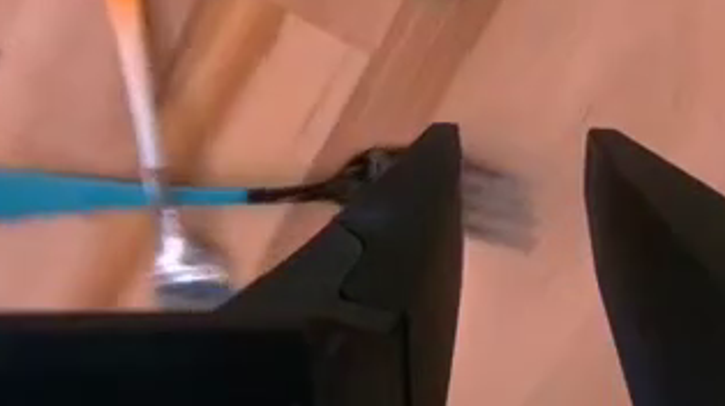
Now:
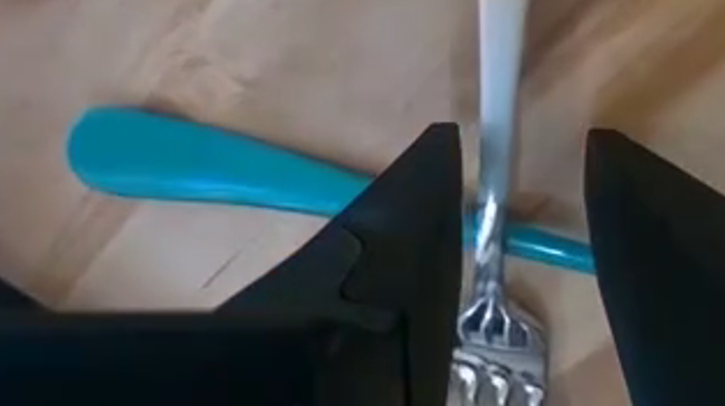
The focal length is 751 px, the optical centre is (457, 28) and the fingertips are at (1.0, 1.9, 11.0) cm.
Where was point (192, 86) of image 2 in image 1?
out of view
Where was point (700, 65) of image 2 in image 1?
[246, 70]
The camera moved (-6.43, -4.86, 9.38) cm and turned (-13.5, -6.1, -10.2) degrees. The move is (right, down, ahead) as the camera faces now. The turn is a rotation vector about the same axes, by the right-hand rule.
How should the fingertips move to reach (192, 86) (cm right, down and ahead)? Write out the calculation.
Match in image 1: out of view, so can't triangulate
Depth ~ 12.1 cm
Right of the camera = (x - centre x) * depth / focal length = (192 - 457) * 12.1 / 751 = -4.3 cm
Down from the camera = (y - centre y) * depth / focal length = (86 - 28) * 12.1 / 751 = 0.9 cm
Offset = (right, down, depth) - fingertips = (-4.3, 0.9, 12.1) - (1.0, 1.9, 11.0) = (-5.3, -1.0, 1.1) cm
Between the fingers? no
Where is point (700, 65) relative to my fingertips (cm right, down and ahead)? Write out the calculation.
Match in image 1: (246, 70)
Lens distortion: small
Without the rotation = (246, 70) rotated by (13.5, 6.1, 10.2) degrees = (338, -138)
Shift in x = 338 - 700 = -362 px
Pixels from centre = 338 - 457 = -119 px
Depth = (focal length * move right - pixels from centre * move ahead) / shift = (751 * (-6.43) - (-119) * 9.38) / (-362) = (-4828.93 - (-1116.22)) / (-362) = -3712.71 / (-362) = 10.3 cm
Right of the camera = (x - centre x) * depth / focal length = (700 - 457) * 10.3 / 751 = 3.3 cm
Down from the camera = (y - centre y) * depth / focal length = (65 - 28) * 10.3 / 751 = 0.5 cm
Offset = (right, down, depth) - fingertips = (3.3, 0.5, 10.3) - (1.0, 1.9, 11.0) = (2.3, -1.4, -0.7) cm
Between the fingers? maybe
